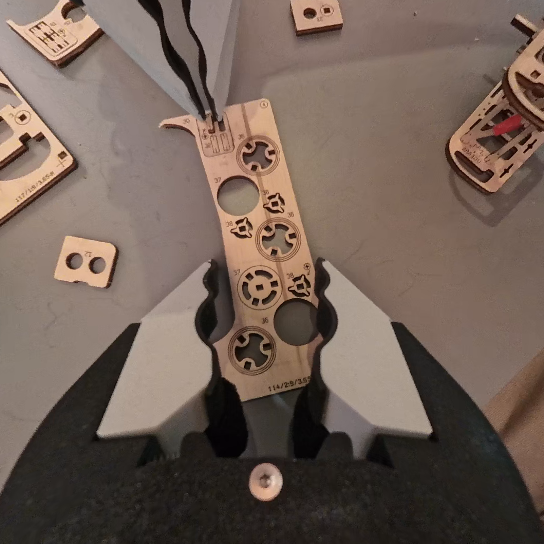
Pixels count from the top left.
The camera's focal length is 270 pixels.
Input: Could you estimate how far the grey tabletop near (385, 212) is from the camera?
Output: 162 mm
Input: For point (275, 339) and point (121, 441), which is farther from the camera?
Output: Point (275, 339)
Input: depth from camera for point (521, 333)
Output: 148 mm
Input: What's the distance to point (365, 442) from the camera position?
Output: 62 mm
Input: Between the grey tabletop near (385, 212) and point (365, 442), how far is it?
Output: 131 mm
